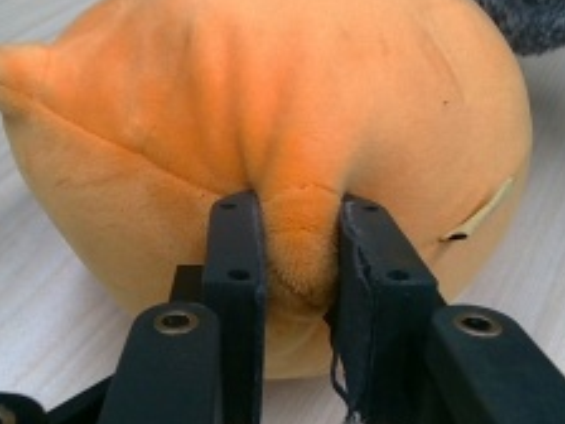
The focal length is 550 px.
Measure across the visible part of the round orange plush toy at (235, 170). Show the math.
True size ≈ 11.6 cm
Endpoints: (78, 253), (497, 32)
Size in the image = √((497 - 78)² + (253 - 32)²) = 474 px
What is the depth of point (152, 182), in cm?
11.4
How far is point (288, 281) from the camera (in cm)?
9.6
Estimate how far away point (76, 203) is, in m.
0.122
